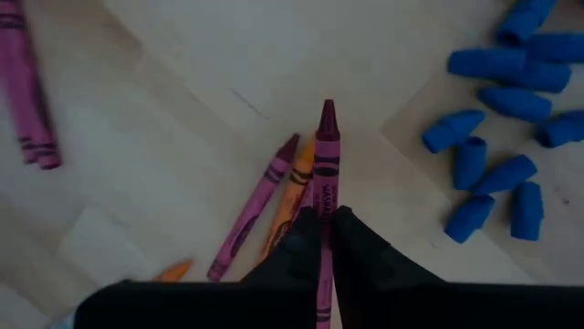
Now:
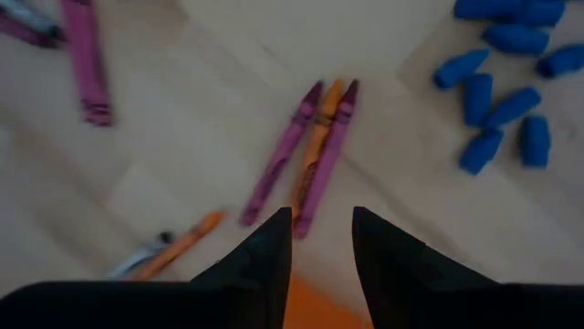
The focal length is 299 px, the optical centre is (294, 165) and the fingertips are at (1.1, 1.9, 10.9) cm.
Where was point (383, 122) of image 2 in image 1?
[365, 181]
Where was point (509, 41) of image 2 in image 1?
[509, 107]
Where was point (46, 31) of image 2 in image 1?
out of view
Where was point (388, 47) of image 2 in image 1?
[373, 100]
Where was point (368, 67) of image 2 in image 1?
[350, 121]
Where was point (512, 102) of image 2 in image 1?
[506, 170]
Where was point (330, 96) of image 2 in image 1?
[307, 153]
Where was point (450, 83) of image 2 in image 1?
[441, 148]
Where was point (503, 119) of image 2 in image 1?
[495, 186]
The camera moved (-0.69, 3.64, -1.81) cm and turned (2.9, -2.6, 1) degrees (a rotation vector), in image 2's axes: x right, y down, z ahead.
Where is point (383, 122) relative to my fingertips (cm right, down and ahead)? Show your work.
Match in image 1: (365, 181)
Lens distortion: small
Without the rotation = (365, 181) rotated by (-2.9, 2.6, -1) degrees = (380, 195)
Parallax in y = 195 - 122 = 73 px
Pixels from centre = 195 - 165 = 30 px
Depth = (focal length * move down - pixels from centre * move ahead) / parallax = (299 * 3.64 - 30 * (-1.81)) / 73 = (1088.36 - (-54.3)) / 73 = 1142.66 / 73 = 15.7 cm
Right of the camera = (x - centre x) * depth / focal length = (383 - 294) * 15.7 / 299 = 4.7 cm
Down from the camera = (y - centre y) * depth / focal length = (122 - 165) * 15.7 / 299 = -2.3 cm
Offset = (right, down, depth) - fingertips = (4.7, -2.3, 15.7) - (1.1, 1.9, 10.9) = (3.6, -4.2, 4.8) cm
Between the fingers? no
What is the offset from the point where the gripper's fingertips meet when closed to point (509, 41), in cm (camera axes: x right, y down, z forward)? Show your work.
Match in image 1: (509, 107)
Lens distortion: small
Without the rotation = (509, 107) rotated by (-2.9, 2.6, -1) degrees = (527, 117)
Parallax in y = 117 - 41 = 76 px
Pixels from centre = 117 - 165 = -48 px
Depth = (focal length * move down - pixels from centre * move ahead) / parallax = (299 * 3.64 - (-48) * (-1.81)) / 76 = (1088.36 - 86.88) / 76 = 1001.48 / 76 = 13.2 cm
Right of the camera ≈ 9.7 cm
Down from the camera ≈ -5.6 cm
Offset = (right, down, depth) - fingertips = (9.7, -5.6, 13.2) - (1.1, 1.9, 10.9) = (8.6, -7.5, 2.3) cm
Between the fingers? no
